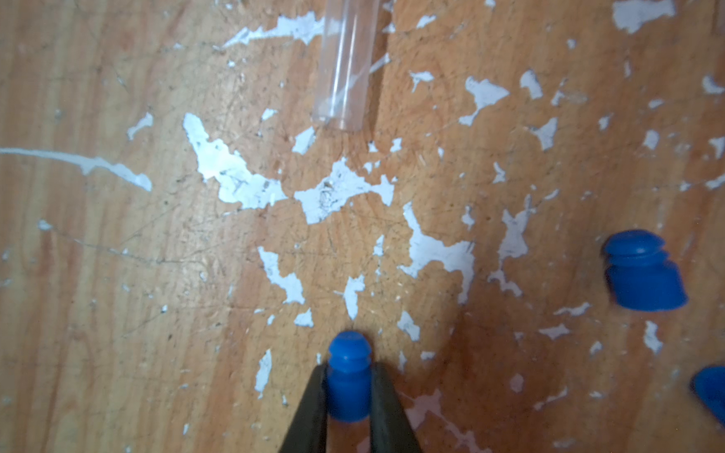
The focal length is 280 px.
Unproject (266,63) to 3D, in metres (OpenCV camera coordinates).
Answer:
(-0.031, -0.049, 0.086)

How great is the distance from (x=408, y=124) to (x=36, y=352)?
148 mm

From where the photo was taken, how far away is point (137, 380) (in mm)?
96

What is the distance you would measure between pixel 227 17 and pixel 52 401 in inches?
5.42

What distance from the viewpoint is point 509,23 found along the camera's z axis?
90mm

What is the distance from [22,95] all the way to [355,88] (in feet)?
0.349

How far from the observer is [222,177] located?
8.9 centimetres

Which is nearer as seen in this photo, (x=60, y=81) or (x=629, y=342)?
(x=60, y=81)

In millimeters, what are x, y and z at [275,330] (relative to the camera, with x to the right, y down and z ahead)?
(-31, 34, 97)

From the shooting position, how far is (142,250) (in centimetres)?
9.0

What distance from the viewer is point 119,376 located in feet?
0.311

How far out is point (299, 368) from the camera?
0.324 ft

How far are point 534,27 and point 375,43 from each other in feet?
0.168

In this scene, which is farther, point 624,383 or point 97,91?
point 624,383

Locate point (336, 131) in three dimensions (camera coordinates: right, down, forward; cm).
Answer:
(-0.9, -2.9, 9.0)

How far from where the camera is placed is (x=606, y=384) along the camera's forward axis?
0.107 m

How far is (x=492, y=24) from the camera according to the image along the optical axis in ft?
0.293

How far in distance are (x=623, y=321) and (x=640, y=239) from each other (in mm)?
32

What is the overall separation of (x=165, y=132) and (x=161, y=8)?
0.035 meters

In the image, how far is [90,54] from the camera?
0.270 ft
